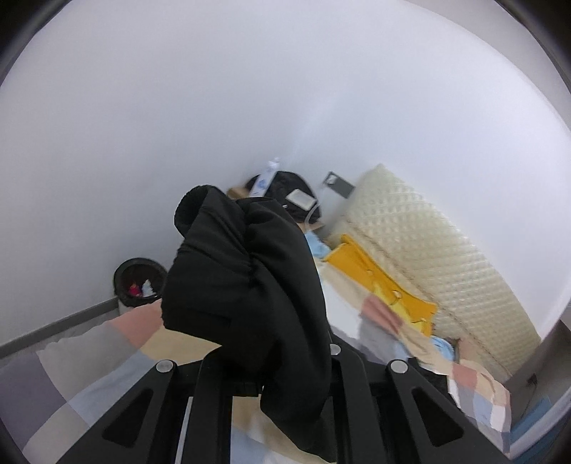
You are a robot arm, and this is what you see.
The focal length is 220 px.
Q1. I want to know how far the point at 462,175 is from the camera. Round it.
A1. 82 cm.

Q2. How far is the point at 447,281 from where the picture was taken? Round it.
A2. 89 cm.

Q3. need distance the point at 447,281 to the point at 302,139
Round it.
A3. 114 cm.

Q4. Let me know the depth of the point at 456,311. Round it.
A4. 88 cm.

